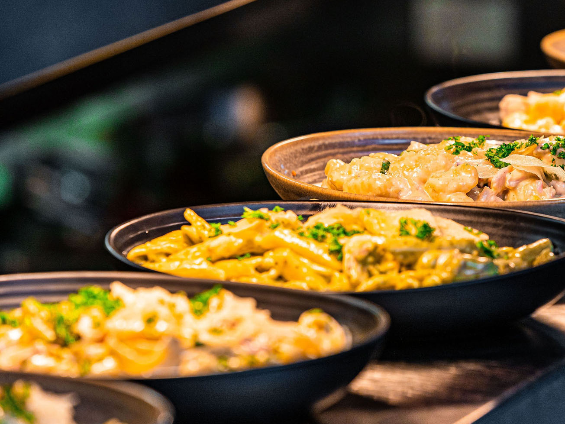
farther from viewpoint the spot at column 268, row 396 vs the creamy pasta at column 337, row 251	The creamy pasta at column 337, row 251.
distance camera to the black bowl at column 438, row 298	0.65m.
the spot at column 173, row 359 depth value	0.57m.
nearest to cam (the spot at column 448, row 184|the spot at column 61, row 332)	The spot at column 61, row 332.
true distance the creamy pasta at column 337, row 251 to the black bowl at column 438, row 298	0.08m.
